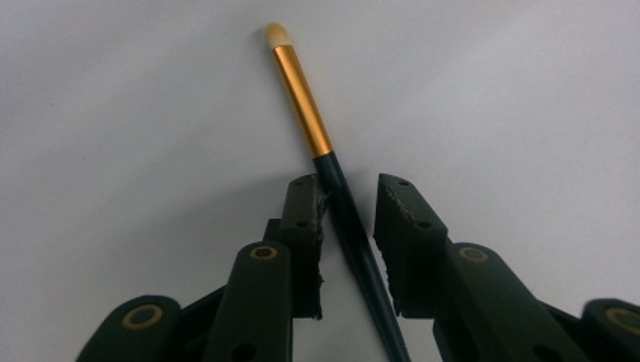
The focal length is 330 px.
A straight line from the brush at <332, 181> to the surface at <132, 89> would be 7.2 centimeters long.
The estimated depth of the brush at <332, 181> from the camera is 11.1 centimeters.
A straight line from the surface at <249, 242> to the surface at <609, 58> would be 14.9 centimeters long.
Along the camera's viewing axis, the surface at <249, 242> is 11.3 centimeters out.
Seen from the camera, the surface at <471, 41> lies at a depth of 11.6 centimeters.
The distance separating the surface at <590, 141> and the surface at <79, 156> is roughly 18.3 centimeters.
